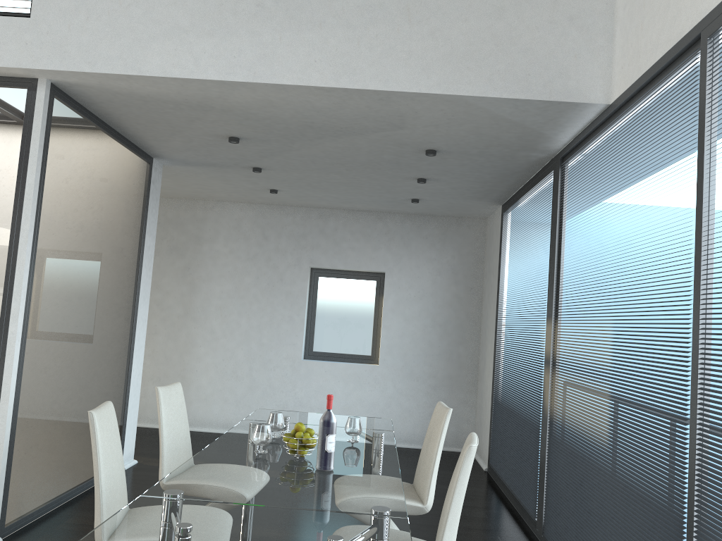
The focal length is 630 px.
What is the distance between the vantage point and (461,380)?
284 inches

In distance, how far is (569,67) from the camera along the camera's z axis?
11.5ft

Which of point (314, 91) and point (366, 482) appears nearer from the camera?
point (366, 482)

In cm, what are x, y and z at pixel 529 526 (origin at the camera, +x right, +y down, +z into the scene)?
(122, 186, 453)

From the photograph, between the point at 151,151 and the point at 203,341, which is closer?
the point at 151,151

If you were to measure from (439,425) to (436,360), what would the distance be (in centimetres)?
388

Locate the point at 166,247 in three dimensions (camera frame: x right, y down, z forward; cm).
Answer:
(-231, -27, 743)

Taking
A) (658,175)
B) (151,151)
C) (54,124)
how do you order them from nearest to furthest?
(658,175) < (54,124) < (151,151)

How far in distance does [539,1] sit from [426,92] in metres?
0.83

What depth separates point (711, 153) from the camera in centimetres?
236

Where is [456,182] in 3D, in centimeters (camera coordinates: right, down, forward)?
(85, -79, 559)

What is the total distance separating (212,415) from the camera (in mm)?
7249

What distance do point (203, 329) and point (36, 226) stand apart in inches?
147

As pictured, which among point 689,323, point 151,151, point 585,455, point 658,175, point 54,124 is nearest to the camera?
point 689,323

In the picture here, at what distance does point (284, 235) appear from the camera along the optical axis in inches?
292

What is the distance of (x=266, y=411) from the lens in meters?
4.27

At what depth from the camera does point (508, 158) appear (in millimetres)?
4723

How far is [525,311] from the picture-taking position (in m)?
5.14

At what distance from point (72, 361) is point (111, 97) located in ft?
5.93

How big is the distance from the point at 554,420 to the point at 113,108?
3.61 meters

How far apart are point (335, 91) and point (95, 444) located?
2237mm

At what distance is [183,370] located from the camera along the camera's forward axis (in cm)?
730
